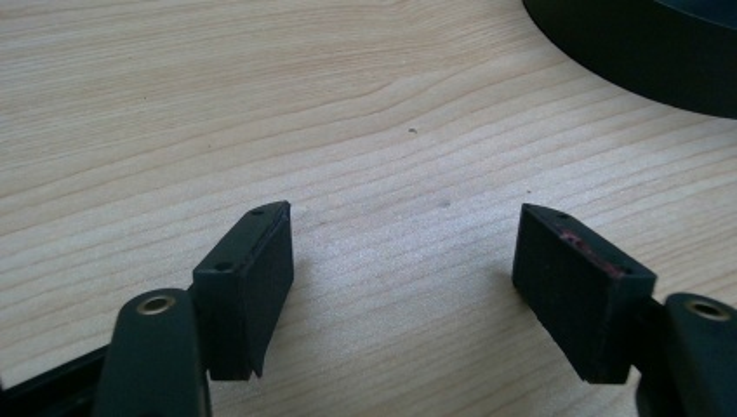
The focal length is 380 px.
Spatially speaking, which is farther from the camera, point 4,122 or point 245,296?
point 4,122

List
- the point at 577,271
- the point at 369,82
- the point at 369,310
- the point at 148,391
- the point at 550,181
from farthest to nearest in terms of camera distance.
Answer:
the point at 369,82 → the point at 550,181 → the point at 369,310 → the point at 577,271 → the point at 148,391

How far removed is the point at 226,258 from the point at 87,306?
2.69 inches

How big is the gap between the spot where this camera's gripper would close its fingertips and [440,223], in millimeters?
15

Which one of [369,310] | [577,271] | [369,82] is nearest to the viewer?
[577,271]

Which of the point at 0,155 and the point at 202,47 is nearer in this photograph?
the point at 0,155

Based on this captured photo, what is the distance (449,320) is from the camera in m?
0.105

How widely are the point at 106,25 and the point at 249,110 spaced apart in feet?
0.279

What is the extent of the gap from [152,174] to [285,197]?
0.047m

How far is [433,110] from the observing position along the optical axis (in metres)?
0.143

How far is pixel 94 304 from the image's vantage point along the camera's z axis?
0.346 feet

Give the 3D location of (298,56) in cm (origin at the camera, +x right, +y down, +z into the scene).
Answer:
(-2.9, -6.3, 15.5)

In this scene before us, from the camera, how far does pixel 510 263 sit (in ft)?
0.373

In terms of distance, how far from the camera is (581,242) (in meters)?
0.073

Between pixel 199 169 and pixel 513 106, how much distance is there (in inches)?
4.62

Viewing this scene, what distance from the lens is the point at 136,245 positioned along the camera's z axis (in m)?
0.114

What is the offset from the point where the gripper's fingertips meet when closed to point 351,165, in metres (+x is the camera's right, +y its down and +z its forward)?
(-0.015, -0.022, 0.016)

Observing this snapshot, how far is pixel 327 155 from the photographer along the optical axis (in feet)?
0.432

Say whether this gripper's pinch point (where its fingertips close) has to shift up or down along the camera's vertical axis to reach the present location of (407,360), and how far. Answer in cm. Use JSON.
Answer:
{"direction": "down", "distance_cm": 3.3}

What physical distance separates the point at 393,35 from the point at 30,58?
14.9 cm

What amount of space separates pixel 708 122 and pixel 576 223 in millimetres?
110

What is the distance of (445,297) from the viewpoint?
0.355ft

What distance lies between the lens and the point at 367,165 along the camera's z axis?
0.426 ft

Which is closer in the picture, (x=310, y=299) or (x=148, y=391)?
(x=148, y=391)

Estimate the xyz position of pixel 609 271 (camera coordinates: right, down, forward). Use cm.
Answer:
(4.1, 1.1, 6.3)

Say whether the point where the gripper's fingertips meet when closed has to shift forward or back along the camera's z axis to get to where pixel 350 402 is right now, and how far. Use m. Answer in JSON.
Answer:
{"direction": "back", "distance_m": 0.018}

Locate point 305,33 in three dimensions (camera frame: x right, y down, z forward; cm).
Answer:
(-2.7, -7.6, 16.2)
